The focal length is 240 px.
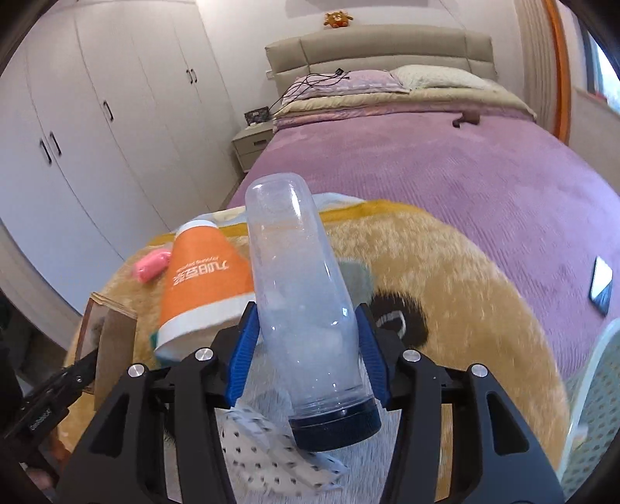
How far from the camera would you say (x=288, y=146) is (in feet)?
3.318

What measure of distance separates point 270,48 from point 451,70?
4.444ft

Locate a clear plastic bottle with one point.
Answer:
(298,295)

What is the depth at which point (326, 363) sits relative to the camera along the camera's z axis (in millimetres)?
98

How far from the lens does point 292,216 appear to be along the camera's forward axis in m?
0.134

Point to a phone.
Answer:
(601, 281)

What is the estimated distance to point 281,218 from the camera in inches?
5.26

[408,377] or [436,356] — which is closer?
[408,377]

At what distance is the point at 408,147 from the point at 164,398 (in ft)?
3.009

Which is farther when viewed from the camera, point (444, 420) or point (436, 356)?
point (436, 356)

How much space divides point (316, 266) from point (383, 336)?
0.046 metres

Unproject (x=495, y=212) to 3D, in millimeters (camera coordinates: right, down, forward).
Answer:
(449, -96, 445)

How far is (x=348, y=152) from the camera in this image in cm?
82.1

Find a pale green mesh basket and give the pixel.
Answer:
(593, 392)

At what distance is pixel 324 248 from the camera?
0.122 metres

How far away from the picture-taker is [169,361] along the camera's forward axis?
13.4 centimetres

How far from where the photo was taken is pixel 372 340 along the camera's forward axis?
87 millimetres

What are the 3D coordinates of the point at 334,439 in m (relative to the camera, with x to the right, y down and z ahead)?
(0.010, 0.076, 0.075)

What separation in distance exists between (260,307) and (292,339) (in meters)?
0.022

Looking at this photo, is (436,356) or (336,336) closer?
(336,336)

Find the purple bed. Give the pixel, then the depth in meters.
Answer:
(446, 171), 0.606 meters
